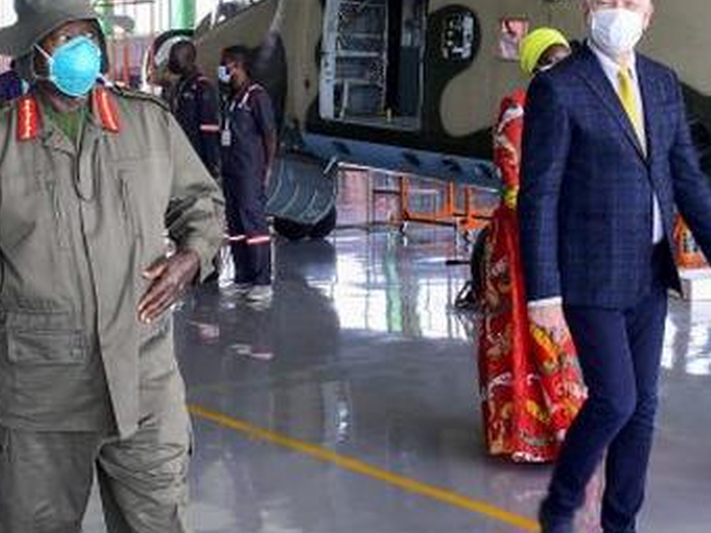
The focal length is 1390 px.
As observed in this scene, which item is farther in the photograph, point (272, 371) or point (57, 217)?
point (272, 371)

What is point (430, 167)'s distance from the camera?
971 cm

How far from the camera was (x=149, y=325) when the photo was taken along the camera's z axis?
355 cm

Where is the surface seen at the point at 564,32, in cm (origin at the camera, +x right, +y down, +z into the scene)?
(125, -141, 825)

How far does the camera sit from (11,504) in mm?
3606

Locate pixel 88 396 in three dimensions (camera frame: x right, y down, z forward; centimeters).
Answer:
(-64, 31, 346)

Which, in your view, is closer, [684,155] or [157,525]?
[157,525]

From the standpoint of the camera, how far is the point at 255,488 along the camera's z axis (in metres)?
5.68

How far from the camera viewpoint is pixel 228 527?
5205mm

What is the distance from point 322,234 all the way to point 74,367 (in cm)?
1091

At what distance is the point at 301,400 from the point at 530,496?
205 centimetres

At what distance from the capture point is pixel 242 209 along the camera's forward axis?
10577 millimetres

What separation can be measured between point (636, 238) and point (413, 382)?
3.51 m

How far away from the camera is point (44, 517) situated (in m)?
3.63

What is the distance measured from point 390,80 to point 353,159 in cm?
66

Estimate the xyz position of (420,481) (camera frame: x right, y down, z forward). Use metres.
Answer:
(0.26, 0.88, 5.67)

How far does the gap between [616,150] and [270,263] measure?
22.8 feet

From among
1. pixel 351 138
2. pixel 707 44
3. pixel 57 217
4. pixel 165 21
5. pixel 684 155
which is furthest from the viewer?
pixel 165 21

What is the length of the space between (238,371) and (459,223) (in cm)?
585

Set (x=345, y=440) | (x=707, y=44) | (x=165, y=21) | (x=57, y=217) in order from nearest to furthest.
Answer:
1. (x=57, y=217)
2. (x=345, y=440)
3. (x=707, y=44)
4. (x=165, y=21)

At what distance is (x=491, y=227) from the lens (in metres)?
6.10

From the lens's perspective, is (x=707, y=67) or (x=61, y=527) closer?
(x=61, y=527)

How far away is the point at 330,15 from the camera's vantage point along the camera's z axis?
10.1m
